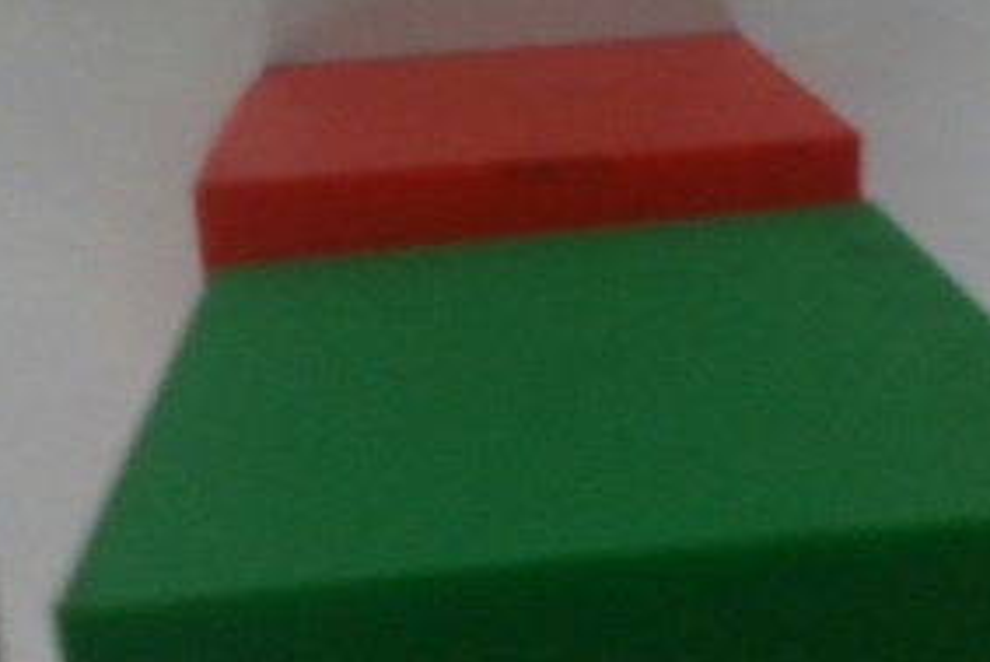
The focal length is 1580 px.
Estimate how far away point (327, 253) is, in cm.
12.9
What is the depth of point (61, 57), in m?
0.162
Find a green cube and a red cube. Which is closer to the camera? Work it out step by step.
Green cube: pixel (620, 502), depth ~ 8.7 cm
Red cube: pixel (526, 148), depth ~ 13.1 cm
Depths: 8.7 < 13.1
Answer: green cube
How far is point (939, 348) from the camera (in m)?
0.105
